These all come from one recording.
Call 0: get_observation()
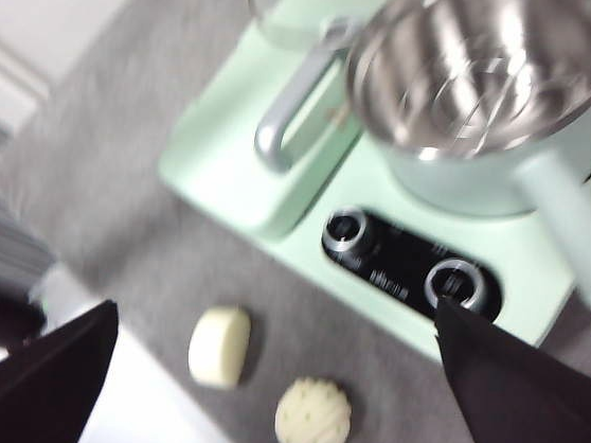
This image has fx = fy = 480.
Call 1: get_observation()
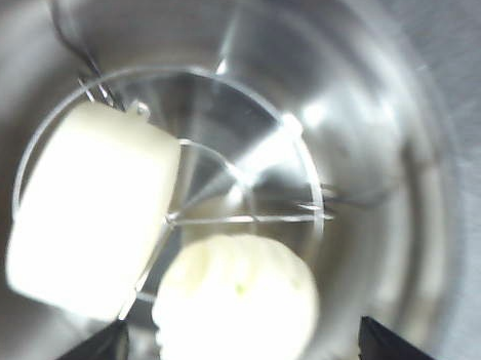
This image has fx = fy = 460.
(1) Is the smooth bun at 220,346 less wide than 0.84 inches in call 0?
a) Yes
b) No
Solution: b
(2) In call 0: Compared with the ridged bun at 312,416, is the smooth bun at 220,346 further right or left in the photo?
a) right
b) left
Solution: b
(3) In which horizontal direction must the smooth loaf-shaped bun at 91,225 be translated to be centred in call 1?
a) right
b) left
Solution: a
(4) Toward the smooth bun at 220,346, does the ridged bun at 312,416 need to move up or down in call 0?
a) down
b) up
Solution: b
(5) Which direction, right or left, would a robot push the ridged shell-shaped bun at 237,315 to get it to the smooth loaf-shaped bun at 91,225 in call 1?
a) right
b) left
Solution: b
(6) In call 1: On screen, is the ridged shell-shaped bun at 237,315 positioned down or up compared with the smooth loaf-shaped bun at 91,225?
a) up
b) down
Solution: b
